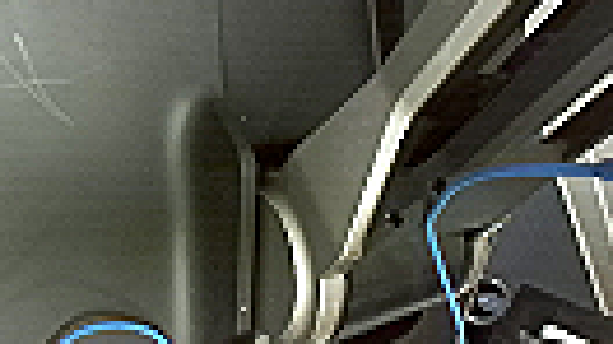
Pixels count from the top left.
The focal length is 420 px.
From where the picture was taken, the surface at (424, 39) is about 189mm away.
From where the picture was taken, the surface at (429, 327) is about 449mm away.
From where the picture was taken, the surface at (253, 34) is about 346mm away.
From where the picture was taken, the surface at (99, 267) is about 250mm away.
From where the picture was taken, the surface at (44, 178) is about 234mm away.
From where the picture was taken, the surface at (336, 220) is about 227mm away.
